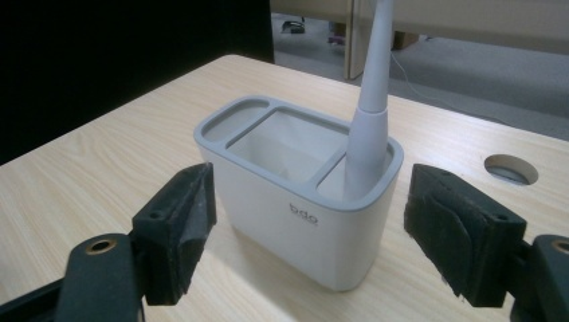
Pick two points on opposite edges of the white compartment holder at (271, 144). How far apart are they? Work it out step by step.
Actual size ≈ 12.5 cm
Edge pixels: (266, 247), (314, 111)
Size in pixels = √((314 − 266)² + (247 − 111)²) = 144 px
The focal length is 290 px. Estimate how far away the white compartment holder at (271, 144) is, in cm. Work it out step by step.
Depth = focal length × actual size / size in pixels = 290 × 12.5 / 144 = 25.2 cm
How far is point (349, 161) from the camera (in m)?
0.185
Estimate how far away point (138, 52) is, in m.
0.962
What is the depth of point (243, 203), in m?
0.235
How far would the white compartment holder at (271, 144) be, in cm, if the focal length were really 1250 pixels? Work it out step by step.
Depth = focal length × actual size / size in pixels = 1250 × 12.5 / 144 = 108.5 cm
